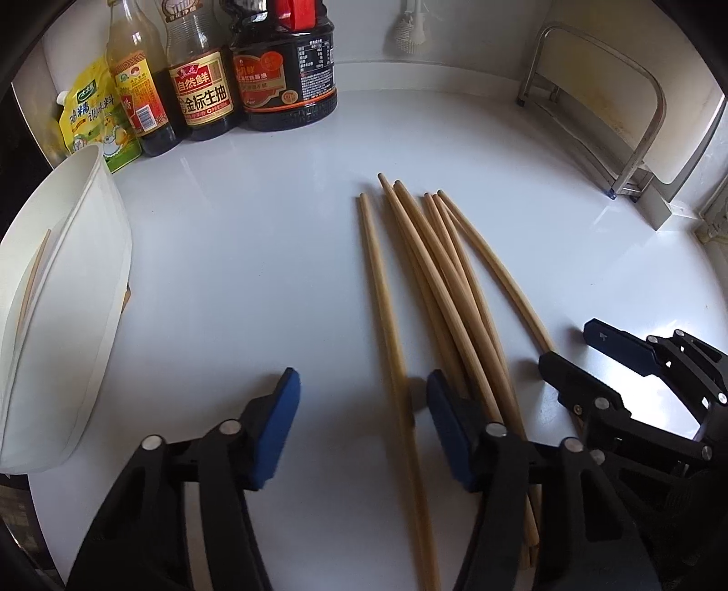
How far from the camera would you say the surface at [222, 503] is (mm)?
45

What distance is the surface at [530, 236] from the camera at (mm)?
171

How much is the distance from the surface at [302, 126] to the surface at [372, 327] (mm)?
217

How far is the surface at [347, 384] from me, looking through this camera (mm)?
126

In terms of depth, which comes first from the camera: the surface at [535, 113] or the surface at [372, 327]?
surface at [372, 327]

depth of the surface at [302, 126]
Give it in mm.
230

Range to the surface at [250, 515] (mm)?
95

